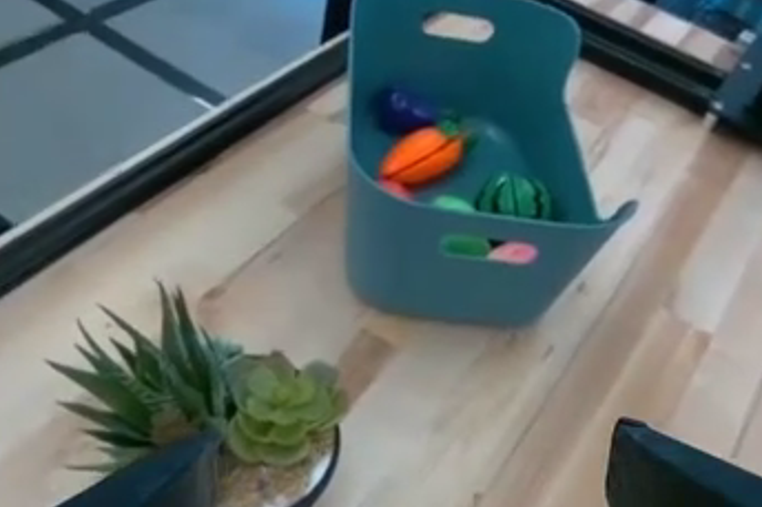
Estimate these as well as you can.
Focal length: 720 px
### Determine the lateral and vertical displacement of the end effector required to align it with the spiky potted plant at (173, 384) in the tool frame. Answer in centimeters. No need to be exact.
9 centimeters left / 8 centimeters down

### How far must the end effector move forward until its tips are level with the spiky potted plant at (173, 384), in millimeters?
around 208 millimeters

